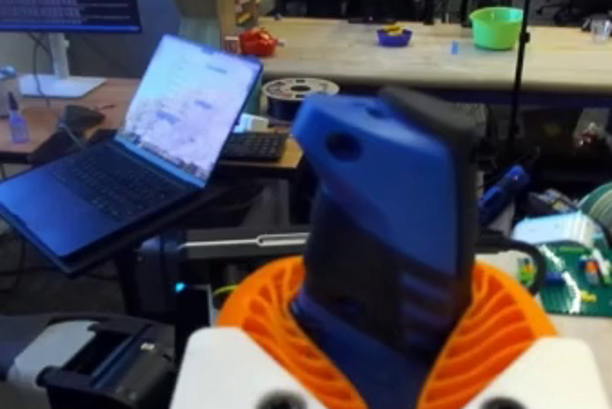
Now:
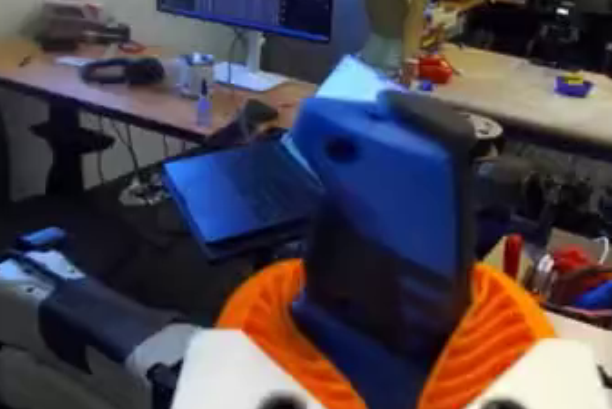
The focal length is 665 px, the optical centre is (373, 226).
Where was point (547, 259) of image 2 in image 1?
hidden
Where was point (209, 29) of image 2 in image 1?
[1, 41]
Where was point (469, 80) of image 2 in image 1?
[293, 49]
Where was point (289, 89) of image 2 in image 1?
[109, 90]
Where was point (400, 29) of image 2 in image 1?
[213, 8]
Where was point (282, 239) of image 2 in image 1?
[140, 237]
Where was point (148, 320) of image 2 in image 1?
[22, 327]
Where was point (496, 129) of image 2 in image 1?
[333, 88]
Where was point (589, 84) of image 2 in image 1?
[408, 32]
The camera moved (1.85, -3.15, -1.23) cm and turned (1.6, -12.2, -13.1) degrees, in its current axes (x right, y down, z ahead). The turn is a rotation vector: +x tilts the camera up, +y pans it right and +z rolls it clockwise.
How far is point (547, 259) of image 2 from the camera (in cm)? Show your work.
Match in image 1: hidden, so can't triangulate
Depth by eye ≈ 117.7 cm
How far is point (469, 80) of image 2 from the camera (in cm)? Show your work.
Match in image 1: (293, 49)
Lens distortion: small
Corrected for the turn = (293, 49) rotated by (-1.6, 12.2, 13.1) degrees = (474, 71)
Disparity in y = 71 − 80 = -9 px, too small to triangulate
Depth by eye ≈ 241.6 cm
